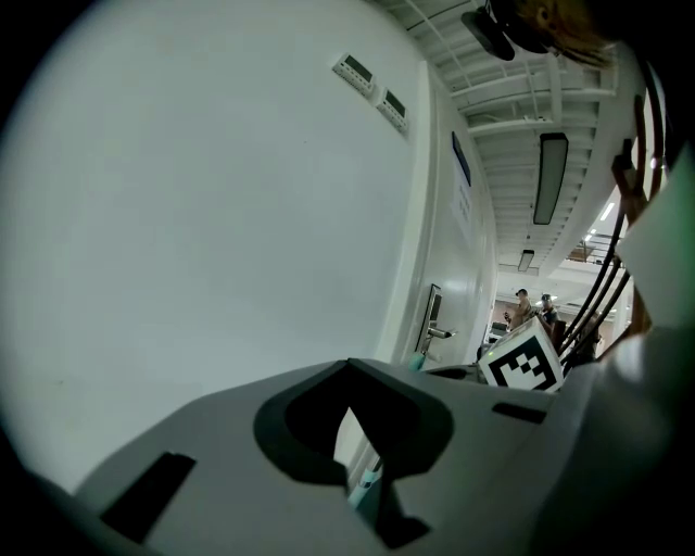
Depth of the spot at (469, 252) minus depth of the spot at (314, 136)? 54.0 cm
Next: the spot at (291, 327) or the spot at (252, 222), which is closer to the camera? the spot at (252, 222)
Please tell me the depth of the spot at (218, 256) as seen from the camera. 13.4 cm
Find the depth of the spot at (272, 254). 16.8 cm
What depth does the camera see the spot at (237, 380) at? 15.2 cm
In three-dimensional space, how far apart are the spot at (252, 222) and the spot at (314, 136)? 14.3 cm
